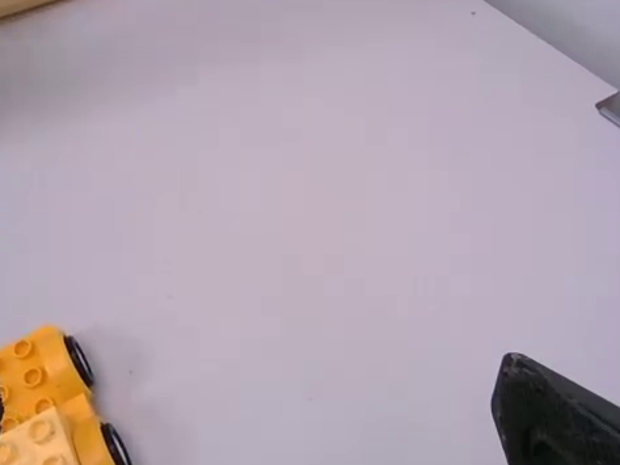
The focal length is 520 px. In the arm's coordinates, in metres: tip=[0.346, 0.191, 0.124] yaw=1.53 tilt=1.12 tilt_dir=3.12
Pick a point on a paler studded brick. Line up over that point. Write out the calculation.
Paler studded brick: pixel (45, 459)
Where the gripper would land: below the picture
Error right in the picture ≈ -0.082 m
Error up in the picture ≈ 0.011 m
Picture right, in the arm's axes = (cos(yaw), sin(yaw)) = (cos(1.53), sin(1.53)) = (0.041, 0.999)
Picture up, in the arm's axes = (-sin(yaw), cos(yaw)) = (-0.999, 0.041)
Move = error right × picture right + error up × picture up = -0.082 × (0.041, 0.999) + 0.011 × (-0.999, 0.041) = (-0.014, -0.081) m
New position = tip + move = (0.346, 0.191) + (-0.014, -0.081) = (0.332, 0.110) m
Length of the move = √((-0.014)² + (-0.081)²) = 0.082 m
Lined up before the move (within 0.02 m)? 0.082 ≥ 0.02, so no
